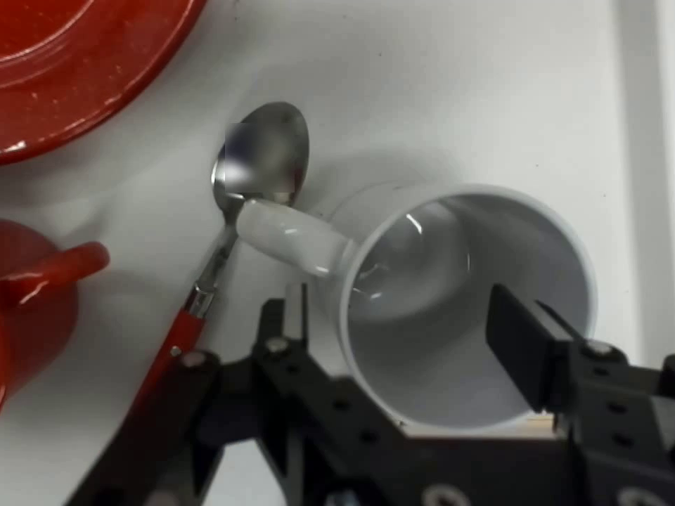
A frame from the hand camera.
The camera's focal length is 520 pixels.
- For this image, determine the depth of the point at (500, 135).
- 26 centimeters
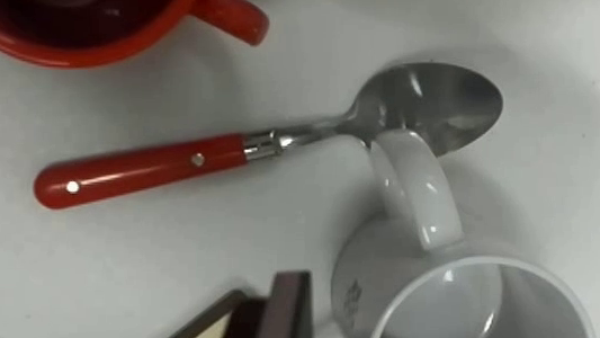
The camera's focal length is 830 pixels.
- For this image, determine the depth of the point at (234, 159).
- 34 centimeters
